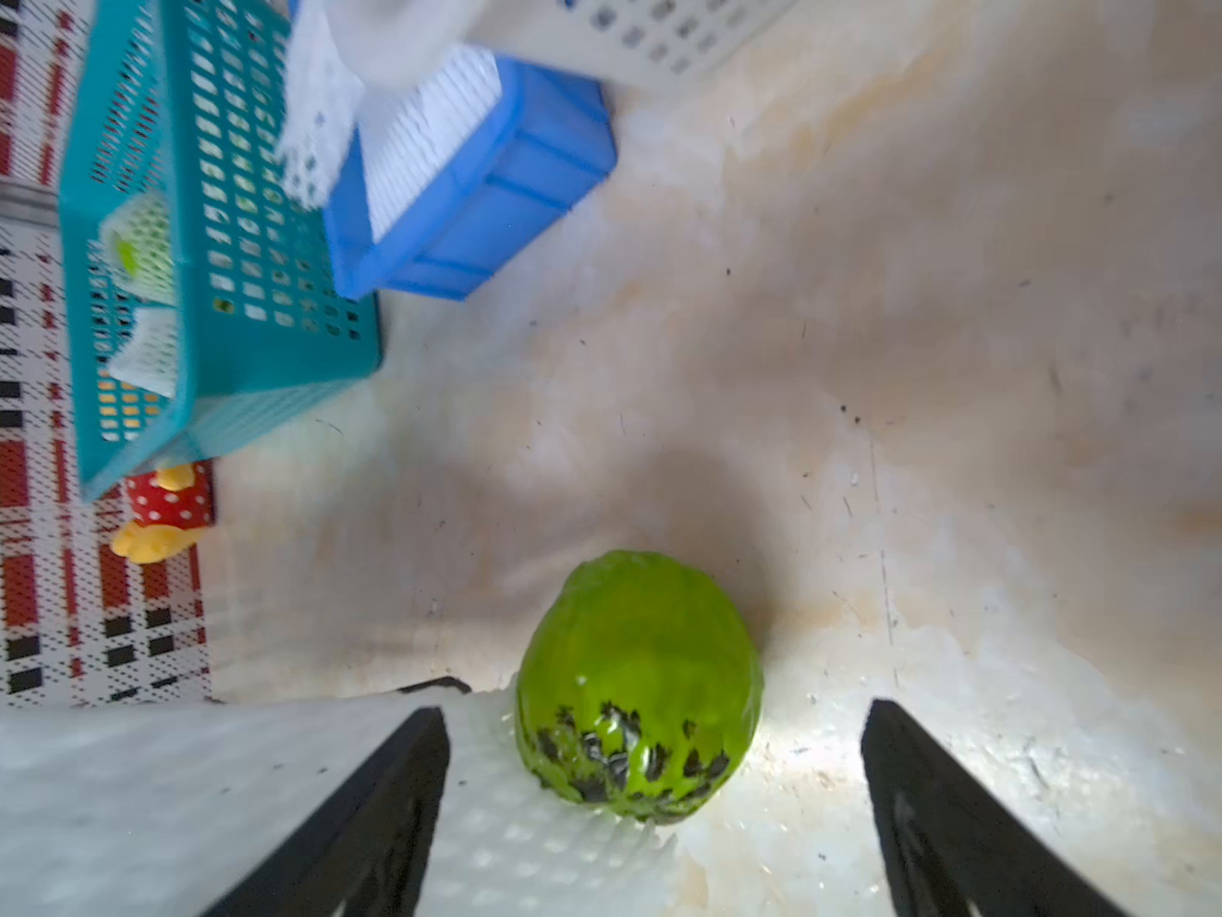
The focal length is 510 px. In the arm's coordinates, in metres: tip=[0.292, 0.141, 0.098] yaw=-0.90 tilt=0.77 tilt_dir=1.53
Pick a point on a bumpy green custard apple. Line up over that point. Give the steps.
Bumpy green custard apple: pixel (642, 666)
Where the gripper would land: (814, 621)
Error right in the picture ≈ -0.024 m
Error up in the picture ≈ -0.001 m
Picture right, in the arm's axes = (cos(yaw), sin(yaw)) = (cos(-0.90), sin(-0.90)) = (0.622, -0.783)
Picture up, in the arm's axes = (-sin(yaw), cos(yaw)) = (0.783, 0.622)
Move = error right × picture right + error up × picture up = -0.024 × (0.622, -0.783) + (-0.001) × (0.783, 0.622) = (-0.016, 0.018) m
New position = tip + move = (0.292, 0.141) + (-0.016, 0.018) = (0.276, 0.159) m
Distance to move = √((-0.016)² + 0.018²) = 0.024 m
Lined up already (within 0.02 m)? 0.024 ≥ 0.02, so no
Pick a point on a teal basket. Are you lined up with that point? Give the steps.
Teal basket: pixel (179, 109)
Where the gripper would land: (814, 621)
Error right in the picture ≈ -0.253 m
Error up in the picture ≈ 0.194 m
Picture right, in the arm's axes = (cos(yaw), sin(yaw)) = (cos(-0.90), sin(-0.90)) = (0.622, -0.783)
Picture up, in the arm's axes = (-sin(yaw), cos(yaw)) = (0.783, 0.622)
Move = error right × picture right + error up × picture up = -0.253 × (0.622, -0.783) + 0.194 × (0.783, 0.622) = (-0.005, 0.319) m
New position = tip + move = (0.292, 0.141) + (-0.005, 0.319) = (0.287, 0.460) m
Distance to move = √((-0.005)² + 0.319²) = 0.319 m
Lined up (within 0.02 m)? 0.319 ≥ 0.02, so no
